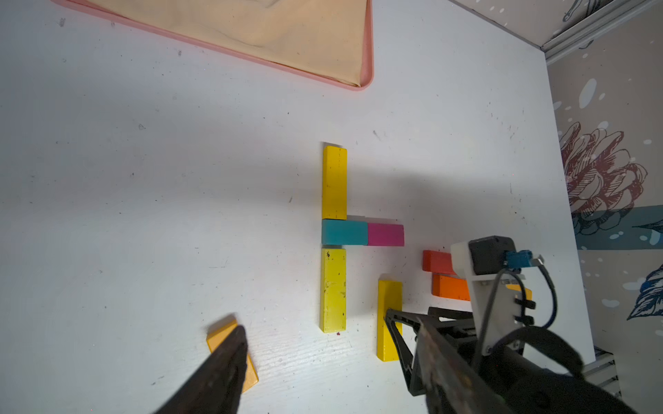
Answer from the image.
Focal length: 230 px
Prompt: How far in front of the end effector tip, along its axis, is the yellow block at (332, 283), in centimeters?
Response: 14.3 centimeters

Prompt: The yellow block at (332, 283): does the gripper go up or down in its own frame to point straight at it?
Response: down

